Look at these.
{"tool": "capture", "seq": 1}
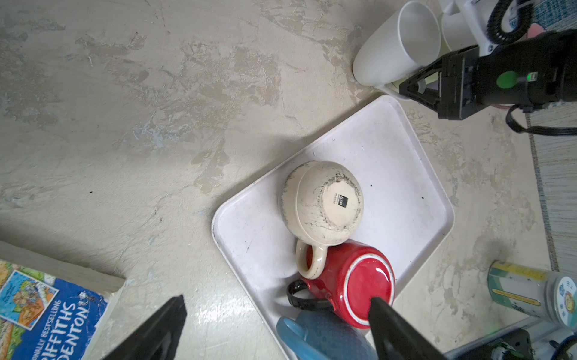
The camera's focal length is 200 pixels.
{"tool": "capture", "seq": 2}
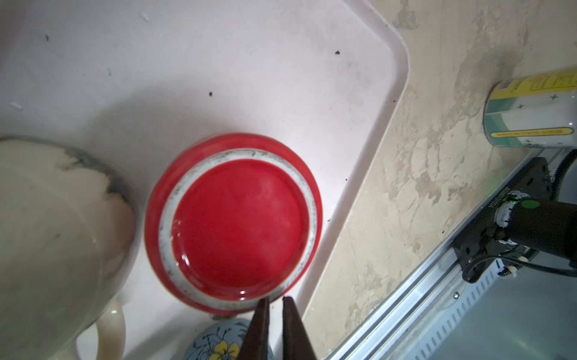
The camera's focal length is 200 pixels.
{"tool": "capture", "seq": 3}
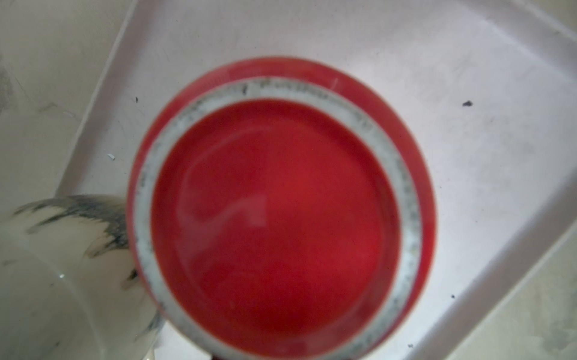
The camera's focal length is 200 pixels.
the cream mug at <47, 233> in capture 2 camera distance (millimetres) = 74
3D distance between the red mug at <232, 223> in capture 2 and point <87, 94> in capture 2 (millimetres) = 134
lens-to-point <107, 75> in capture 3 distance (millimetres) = 129
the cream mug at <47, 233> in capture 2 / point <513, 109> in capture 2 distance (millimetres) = 401
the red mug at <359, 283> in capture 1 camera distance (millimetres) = 223
